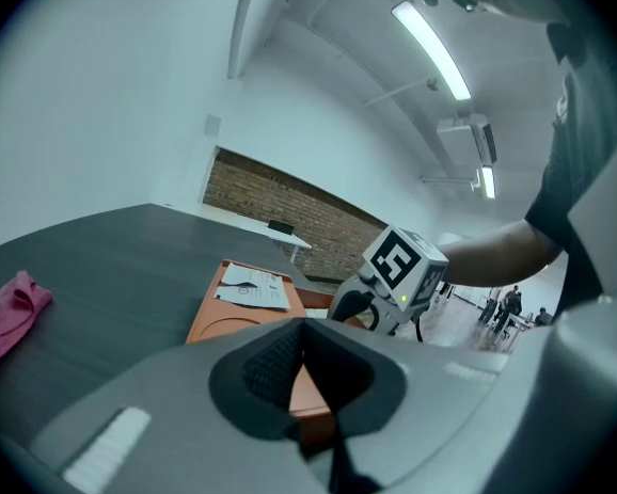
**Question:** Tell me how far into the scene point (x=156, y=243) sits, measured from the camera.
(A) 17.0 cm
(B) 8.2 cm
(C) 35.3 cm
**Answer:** C

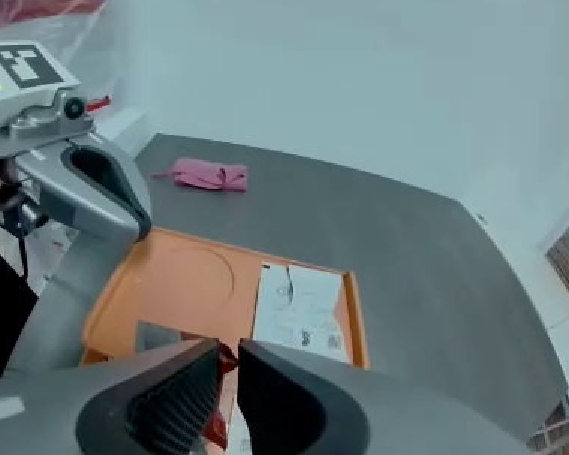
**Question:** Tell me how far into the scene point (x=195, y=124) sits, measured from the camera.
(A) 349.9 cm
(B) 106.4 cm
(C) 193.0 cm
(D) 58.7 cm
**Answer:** D

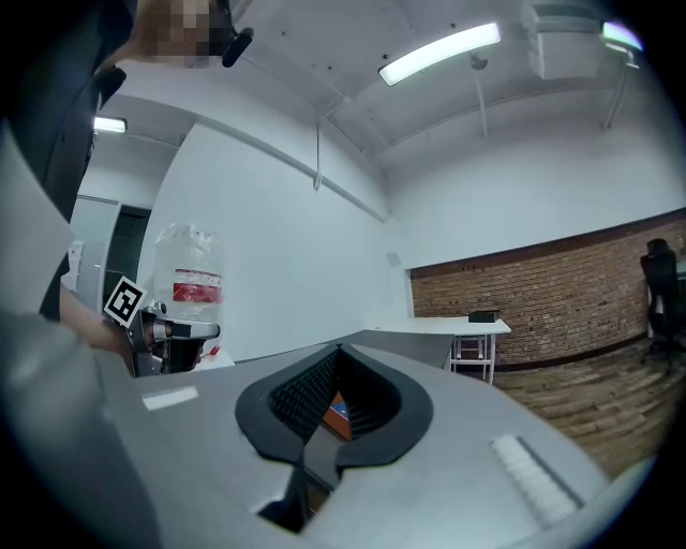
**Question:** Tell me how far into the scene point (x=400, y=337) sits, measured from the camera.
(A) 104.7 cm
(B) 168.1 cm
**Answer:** A

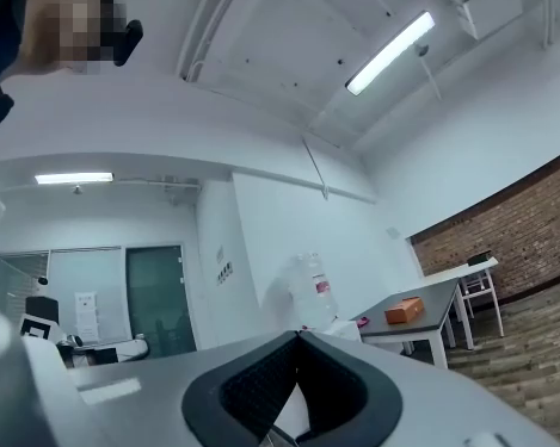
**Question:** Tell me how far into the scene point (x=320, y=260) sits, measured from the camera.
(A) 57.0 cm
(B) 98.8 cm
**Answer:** B

